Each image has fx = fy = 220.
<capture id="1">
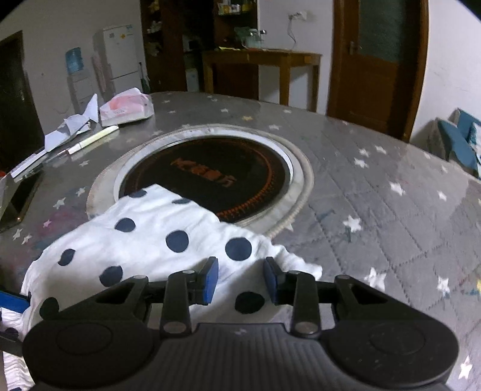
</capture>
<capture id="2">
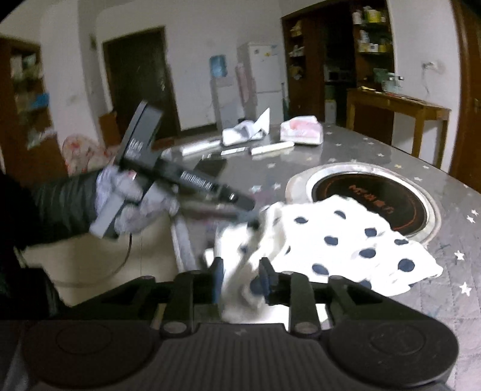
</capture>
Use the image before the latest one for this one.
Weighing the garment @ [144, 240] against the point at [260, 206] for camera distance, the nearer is the garment @ [144, 240].
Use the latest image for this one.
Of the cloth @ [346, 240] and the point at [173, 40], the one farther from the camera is the point at [173, 40].
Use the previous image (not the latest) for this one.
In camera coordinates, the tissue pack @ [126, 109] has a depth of 42.8 centimetres.
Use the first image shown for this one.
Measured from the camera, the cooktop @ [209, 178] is 28.6 centimetres away.
